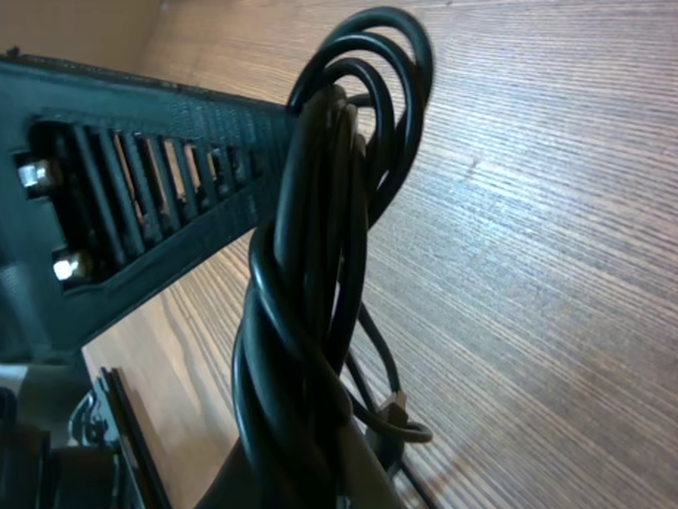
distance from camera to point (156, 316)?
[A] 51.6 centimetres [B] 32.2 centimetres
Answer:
A
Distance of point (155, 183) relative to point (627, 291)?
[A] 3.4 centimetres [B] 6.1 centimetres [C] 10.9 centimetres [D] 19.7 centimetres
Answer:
D
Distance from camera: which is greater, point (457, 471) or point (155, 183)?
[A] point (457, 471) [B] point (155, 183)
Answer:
A
